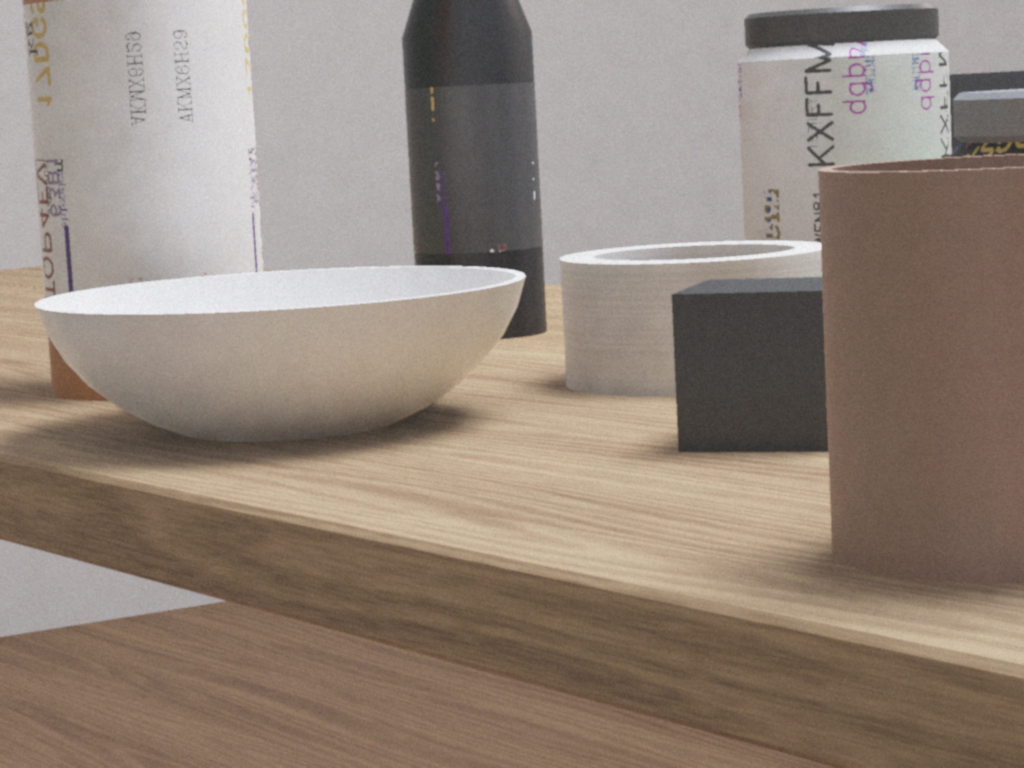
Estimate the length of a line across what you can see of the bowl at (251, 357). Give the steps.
Real span ≈ 14.2 cm
Opposite edges: (71, 367), (495, 344)
Span in the image = sqrt((495 - 71)^2 + (367 - 344)^2) = 425 px
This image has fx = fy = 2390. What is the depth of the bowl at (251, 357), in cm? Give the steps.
Depth = focal length * real span / span in the image = 2390 * 14.2 / 425 = 79.9 cm
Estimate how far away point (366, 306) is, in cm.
75.2
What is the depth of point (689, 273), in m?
0.85
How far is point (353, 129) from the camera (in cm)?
421.6
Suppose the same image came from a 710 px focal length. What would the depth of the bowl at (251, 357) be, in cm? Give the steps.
Depth = focal length * real span / span in the image = 710 * 14.2 / 425 = 23.7 cm
